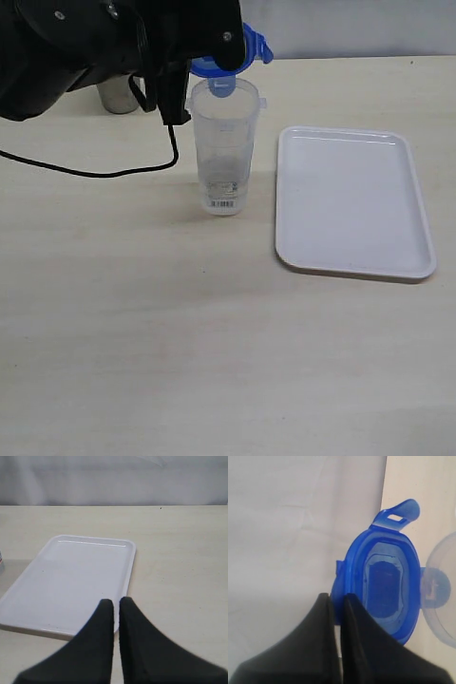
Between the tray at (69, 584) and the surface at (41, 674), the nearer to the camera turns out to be the surface at (41, 674).
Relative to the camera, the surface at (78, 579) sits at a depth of 42.7 centimeters.
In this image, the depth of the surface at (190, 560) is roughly 47.3 centimeters.
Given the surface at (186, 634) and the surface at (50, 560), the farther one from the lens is the surface at (50, 560).
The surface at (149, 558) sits 48.0 centimeters from the camera.
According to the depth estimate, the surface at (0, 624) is 34.2 centimeters from the camera.
